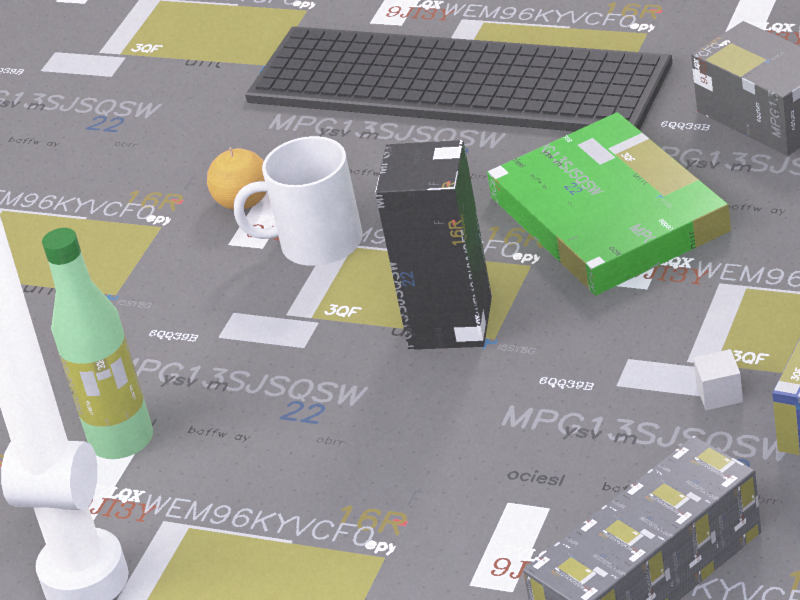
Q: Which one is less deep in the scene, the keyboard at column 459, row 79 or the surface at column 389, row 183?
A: the surface at column 389, row 183
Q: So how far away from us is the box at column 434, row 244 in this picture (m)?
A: about 2.26 metres
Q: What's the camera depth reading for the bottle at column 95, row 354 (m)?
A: about 2.21 metres
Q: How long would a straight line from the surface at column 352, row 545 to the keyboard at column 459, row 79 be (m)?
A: about 0.66 metres
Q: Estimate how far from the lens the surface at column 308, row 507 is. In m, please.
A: about 2.20 metres
